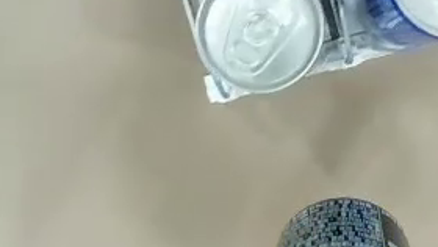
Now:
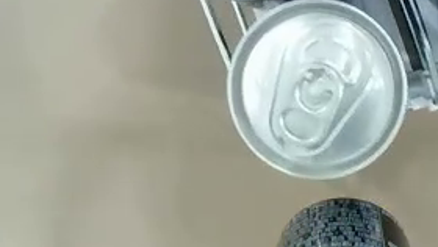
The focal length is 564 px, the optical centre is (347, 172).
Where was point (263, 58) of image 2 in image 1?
[223, 5]
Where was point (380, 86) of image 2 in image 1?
[305, 29]
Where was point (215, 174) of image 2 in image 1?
[162, 116]
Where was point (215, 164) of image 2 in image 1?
[163, 108]
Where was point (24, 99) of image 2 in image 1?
[2, 44]
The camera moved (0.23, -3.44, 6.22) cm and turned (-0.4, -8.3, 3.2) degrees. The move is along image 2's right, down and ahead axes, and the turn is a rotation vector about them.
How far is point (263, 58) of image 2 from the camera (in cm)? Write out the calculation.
Same point in image 1: (223, 5)
Lens distortion: too large to triangulate
Depth: about 15.8 cm
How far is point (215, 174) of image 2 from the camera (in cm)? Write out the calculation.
Same point in image 1: (162, 116)
Lens distortion: too large to triangulate
Depth: about 29.9 cm
